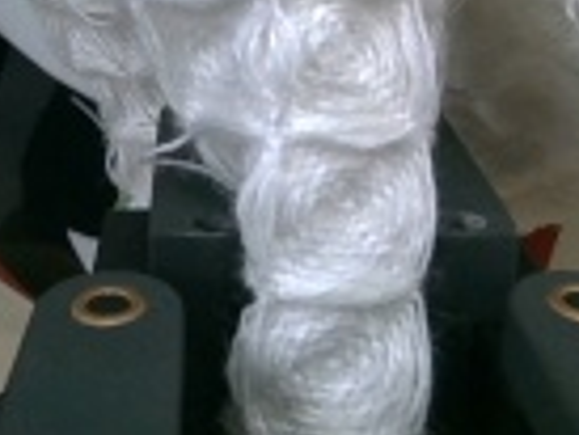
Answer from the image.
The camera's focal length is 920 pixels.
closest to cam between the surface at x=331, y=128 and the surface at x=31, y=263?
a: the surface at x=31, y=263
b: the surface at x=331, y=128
b

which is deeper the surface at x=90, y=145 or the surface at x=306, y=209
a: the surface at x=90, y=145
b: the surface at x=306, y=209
a

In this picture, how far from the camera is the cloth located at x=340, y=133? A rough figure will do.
3 inches.

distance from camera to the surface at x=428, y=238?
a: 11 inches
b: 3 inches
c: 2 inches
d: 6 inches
b

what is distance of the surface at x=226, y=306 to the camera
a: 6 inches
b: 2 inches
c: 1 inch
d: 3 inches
d

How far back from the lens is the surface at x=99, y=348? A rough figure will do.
3 inches.

